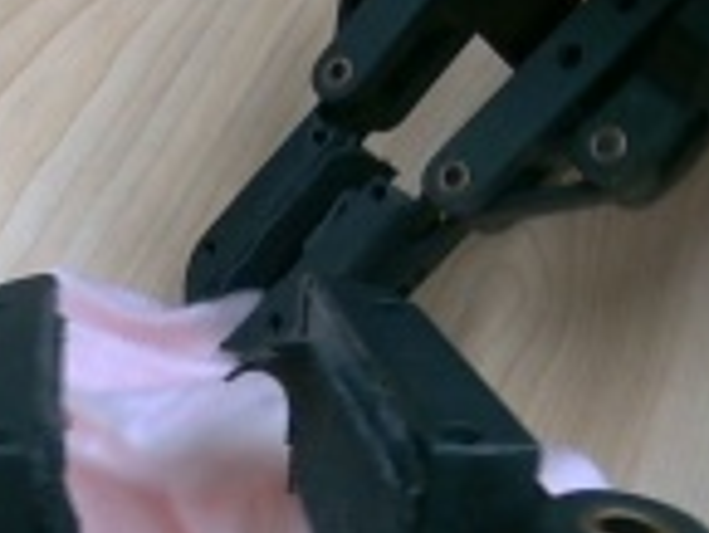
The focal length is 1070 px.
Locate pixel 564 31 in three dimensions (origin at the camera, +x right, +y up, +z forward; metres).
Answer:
(0.030, 0.034, 0.175)

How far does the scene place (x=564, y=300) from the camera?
9.03 inches

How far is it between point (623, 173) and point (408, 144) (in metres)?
0.09

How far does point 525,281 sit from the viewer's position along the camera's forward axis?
23.1 cm

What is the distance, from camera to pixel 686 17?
0.17 m

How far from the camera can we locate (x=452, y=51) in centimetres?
19.6

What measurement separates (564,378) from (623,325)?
2.0cm

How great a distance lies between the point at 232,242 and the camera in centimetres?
18.7

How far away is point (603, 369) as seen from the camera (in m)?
0.22

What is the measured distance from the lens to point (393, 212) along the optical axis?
17.8 cm

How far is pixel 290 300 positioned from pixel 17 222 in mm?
71

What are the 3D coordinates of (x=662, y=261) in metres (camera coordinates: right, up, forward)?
(0.062, 0.000, 0.242)

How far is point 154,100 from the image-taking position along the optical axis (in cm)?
24.7

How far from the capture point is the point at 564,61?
17.6cm

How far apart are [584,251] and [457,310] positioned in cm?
3.4

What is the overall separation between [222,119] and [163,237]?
39 millimetres

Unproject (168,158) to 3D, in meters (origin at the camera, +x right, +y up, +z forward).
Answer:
(-0.041, 0.024, 0.235)
